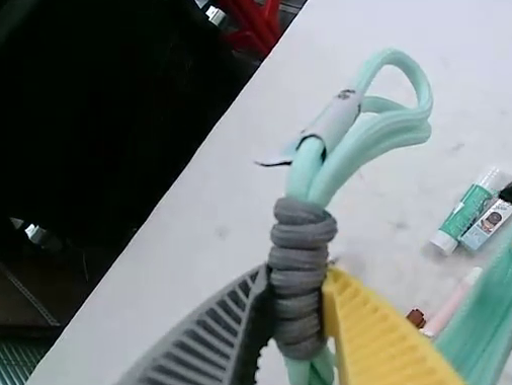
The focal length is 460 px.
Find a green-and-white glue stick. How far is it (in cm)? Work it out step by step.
Location: (495, 179)
Edges: (438, 247), (501, 170)
Size in the image = sqrt((501 - 438)^2 + (247 - 170)^2) = 99 px
Real size: about 8.4 cm
Distance = focal length * real size / size in the image = 460 * 8.4 / 99 = 39.0 cm
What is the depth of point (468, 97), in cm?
43.3
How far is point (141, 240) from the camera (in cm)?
52.5
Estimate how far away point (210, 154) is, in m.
0.537
